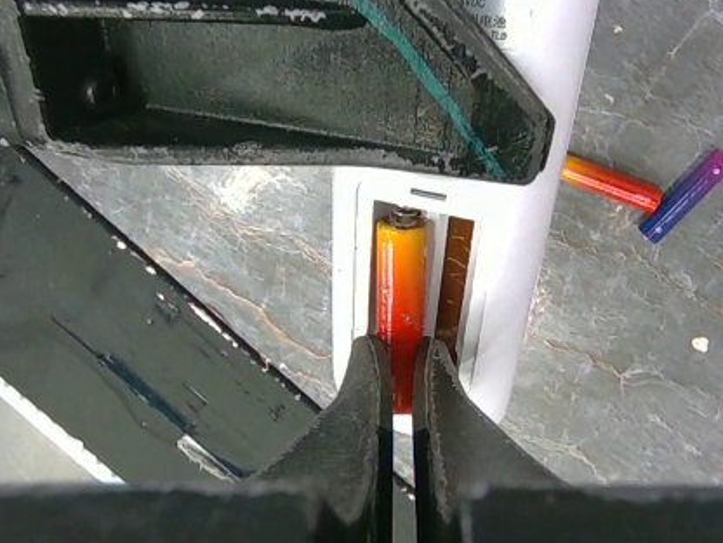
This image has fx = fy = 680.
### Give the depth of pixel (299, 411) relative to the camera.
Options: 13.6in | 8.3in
13.6in

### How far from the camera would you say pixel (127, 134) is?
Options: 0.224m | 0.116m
0.116m

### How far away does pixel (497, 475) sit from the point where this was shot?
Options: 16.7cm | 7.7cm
7.7cm

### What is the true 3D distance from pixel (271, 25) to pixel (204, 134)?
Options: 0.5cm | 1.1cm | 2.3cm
2.3cm

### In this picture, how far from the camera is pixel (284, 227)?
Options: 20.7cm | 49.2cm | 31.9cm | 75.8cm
31.9cm

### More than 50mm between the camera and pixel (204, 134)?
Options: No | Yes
Yes

